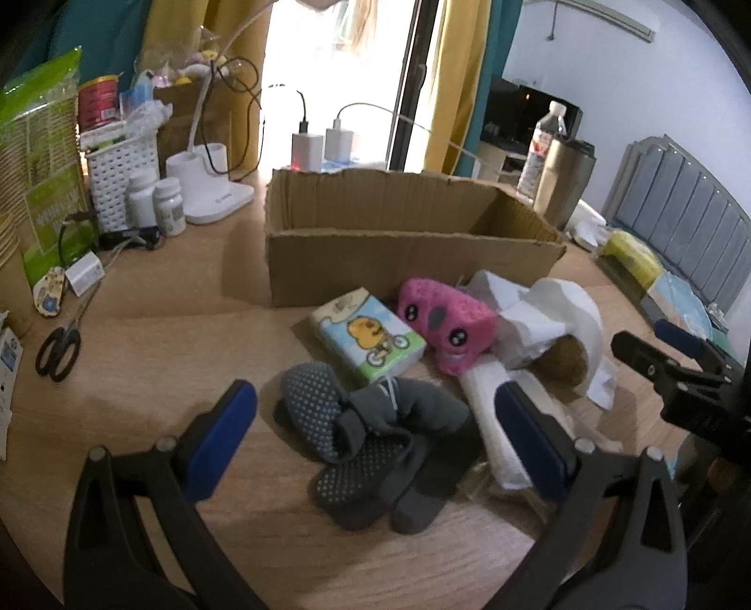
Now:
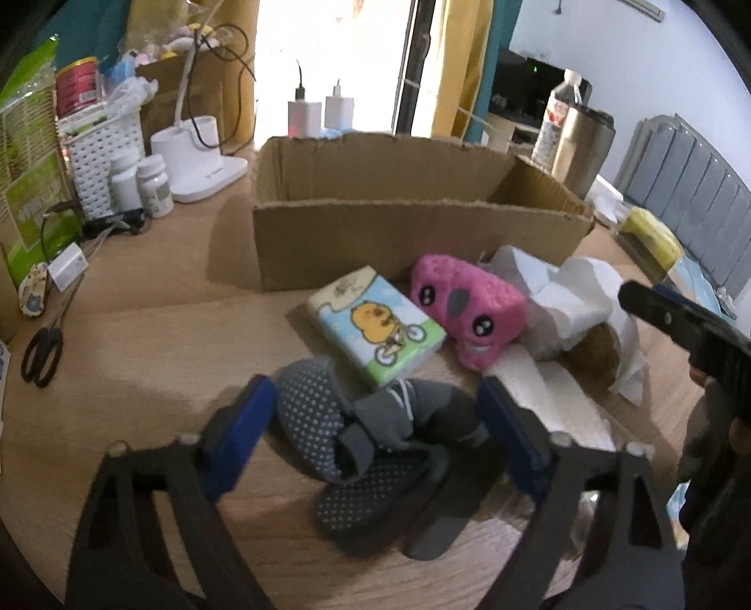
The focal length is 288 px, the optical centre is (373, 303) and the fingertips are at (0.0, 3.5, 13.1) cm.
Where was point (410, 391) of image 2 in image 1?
[395, 386]
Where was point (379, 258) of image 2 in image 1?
[371, 280]
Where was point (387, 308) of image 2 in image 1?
[377, 322]
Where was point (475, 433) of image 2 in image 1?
[448, 424]
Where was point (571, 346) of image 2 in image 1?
[538, 354]
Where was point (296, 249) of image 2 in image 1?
[303, 271]
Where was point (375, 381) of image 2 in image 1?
[366, 378]
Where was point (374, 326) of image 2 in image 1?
[366, 335]
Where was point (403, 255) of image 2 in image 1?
[391, 278]
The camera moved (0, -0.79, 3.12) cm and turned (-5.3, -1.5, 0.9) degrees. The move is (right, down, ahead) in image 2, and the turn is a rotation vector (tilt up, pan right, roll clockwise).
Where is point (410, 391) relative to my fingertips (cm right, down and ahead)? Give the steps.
Same point in image 1: (395, 386)
Lens distortion: small
Without the rotation = (395, 386) rotated by (5.3, 1.5, -0.9) degrees = (403, 358)
Disparity in y = 358 - 391 = -33 px
Pixels from centre = 358 - 303 = 55 px
Depth = (focal length × move down - pixels from centre × move ahead) / disparity = (288 × (-0.79) - 55 × 3.12) / (-33) = (-227.52 - 171.6) / (-33) = -399.12 / (-33) = 12.1 cm
Right of the camera = (x - centre x) × depth / focal length = (410 - 373) × 12.1 / 288 = 1.6 cm
Down from the camera = (y - centre y) × depth / focal length = (391 - 303) × 12.1 / 288 = 3.7 cm
From the fingertips = (right, down, depth) - fingertips = (1.6, 3.7, 12.1) - (0.0, 3.5, 13.1) = (1.6, 0.2, -1.0) cm
Between the fingers? yes
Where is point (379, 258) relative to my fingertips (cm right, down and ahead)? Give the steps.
Same point in image 1: (371, 280)
Lens distortion: small
Without the rotation = (371, 280) rotated by (5.3, 1.5, -0.9) degrees = (378, 253)
Disparity in y = 253 - 258 = -5 px, too small to triangulate
Estimated depth ≈ 17.1 cm
Right of the camera = (x - centre x) × depth / focal length = (379 - 373) × 17.1 / 288 = 0.4 cm
Down from the camera = (y - centre y) × depth / focal length = (258 - 303) × 17.1 / 288 = -2.7 cm
From the fingertips = (right, down, depth) - fingertips = (0.4, -2.7, 17.1) - (0.0, 3.5, 13.1) = (0.4, -6.2, 4.0) cm
Between the fingers? no
